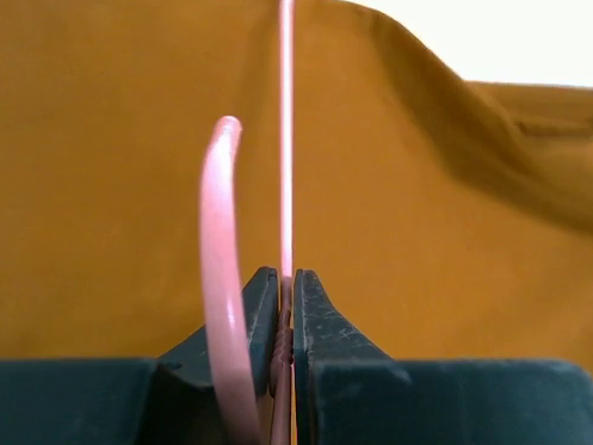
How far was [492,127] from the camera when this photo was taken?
25.1 centimetres

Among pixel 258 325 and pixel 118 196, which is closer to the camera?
pixel 258 325

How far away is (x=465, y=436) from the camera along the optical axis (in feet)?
0.10

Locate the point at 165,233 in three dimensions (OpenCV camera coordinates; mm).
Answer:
(-56, 5, 201)

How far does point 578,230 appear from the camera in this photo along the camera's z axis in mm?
286

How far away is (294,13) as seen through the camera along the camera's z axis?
22.6 cm

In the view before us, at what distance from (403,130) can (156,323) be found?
15.5cm

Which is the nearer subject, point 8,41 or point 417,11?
point 8,41

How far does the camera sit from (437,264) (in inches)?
9.87

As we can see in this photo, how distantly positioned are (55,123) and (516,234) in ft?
0.81

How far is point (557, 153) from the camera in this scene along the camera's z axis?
0.862 ft

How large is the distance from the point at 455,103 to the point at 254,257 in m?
0.13

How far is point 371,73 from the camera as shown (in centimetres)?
23.7

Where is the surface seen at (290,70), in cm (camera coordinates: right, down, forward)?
(-0.3, -7.3, 22.5)

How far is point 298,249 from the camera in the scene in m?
0.22

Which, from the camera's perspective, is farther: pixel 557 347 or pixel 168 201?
pixel 557 347

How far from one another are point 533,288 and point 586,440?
0.903 feet

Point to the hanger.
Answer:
[286, 113]
